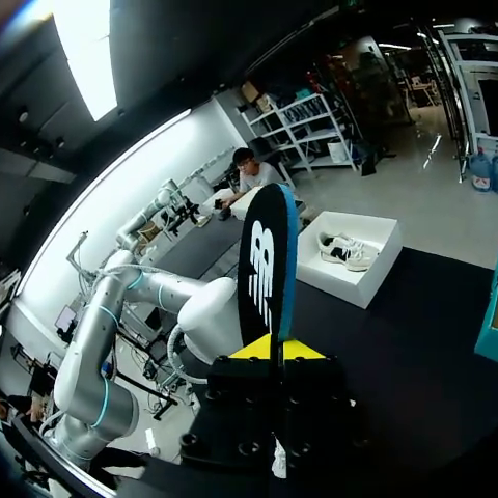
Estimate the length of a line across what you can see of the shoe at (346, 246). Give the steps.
Physical size ~ 10.7 cm
Edges: (341, 263), (350, 237)
Size in pixels = sqrt((350 - 341)**2 + (263 - 237)**2) = 28 px
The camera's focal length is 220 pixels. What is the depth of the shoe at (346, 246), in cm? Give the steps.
Depth = focal length * physical size / size in pixels = 220 * 10.7 / 28 = 84.1 cm
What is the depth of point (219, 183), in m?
3.83
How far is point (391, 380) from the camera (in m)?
0.46
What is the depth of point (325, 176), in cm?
367.7
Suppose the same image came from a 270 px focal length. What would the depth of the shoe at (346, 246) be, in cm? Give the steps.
Depth = focal length * physical size / size in pixels = 270 * 10.7 / 28 = 103.2 cm
